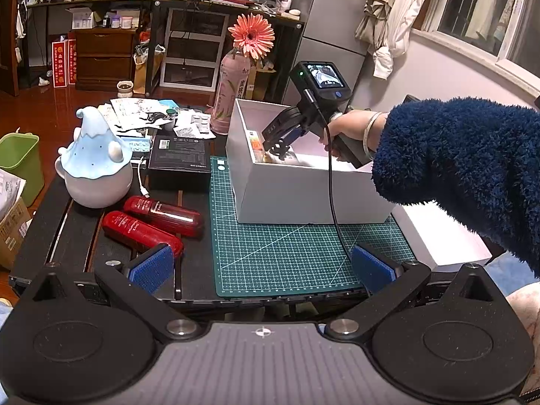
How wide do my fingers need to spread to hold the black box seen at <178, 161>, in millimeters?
101
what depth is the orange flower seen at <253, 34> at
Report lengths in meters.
0.493
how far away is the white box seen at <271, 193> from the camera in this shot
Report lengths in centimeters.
38.7
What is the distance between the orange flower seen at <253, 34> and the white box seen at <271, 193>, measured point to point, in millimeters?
327
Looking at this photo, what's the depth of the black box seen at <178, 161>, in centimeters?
42.6
